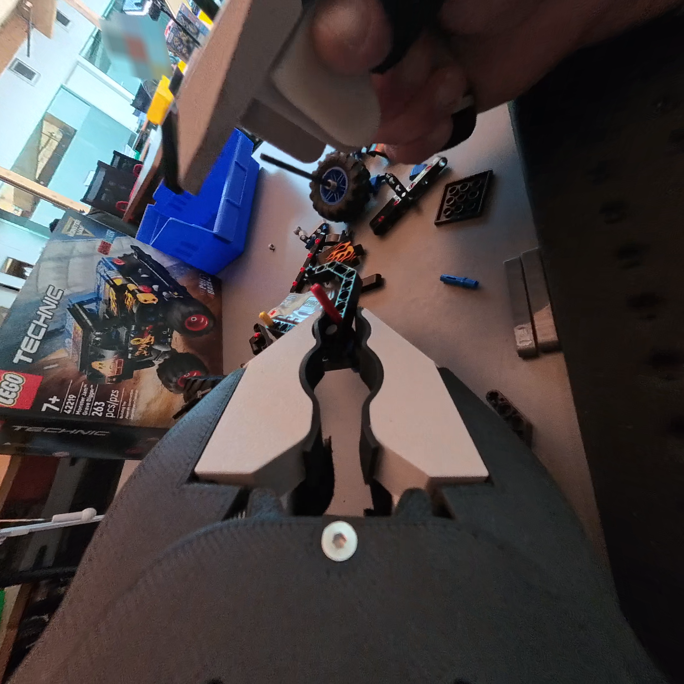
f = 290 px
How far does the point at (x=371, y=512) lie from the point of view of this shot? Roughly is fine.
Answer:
17 centimetres or so.
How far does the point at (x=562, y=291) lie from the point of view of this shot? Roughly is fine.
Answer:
13 centimetres or so.
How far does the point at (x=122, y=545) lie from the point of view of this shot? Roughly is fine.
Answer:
5 centimetres or so.
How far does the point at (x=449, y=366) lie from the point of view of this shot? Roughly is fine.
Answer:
17 centimetres or so.
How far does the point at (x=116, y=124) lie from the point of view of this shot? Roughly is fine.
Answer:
485 centimetres or so.
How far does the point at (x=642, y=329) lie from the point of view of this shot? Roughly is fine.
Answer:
10 centimetres or so.
